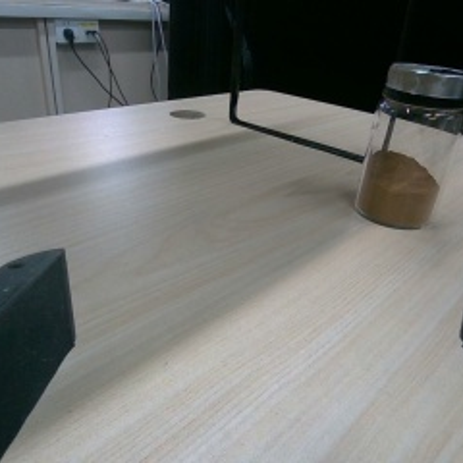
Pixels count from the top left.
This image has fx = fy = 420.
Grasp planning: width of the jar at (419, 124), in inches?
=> approximately 2.2 inches
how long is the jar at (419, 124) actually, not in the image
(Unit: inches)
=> approximately 4.3 inches
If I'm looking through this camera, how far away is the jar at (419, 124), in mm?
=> approximately 271 millimeters
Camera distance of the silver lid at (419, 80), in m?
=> approximately 0.260 meters
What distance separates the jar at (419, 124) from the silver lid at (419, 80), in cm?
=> approximately 2.8 centimeters
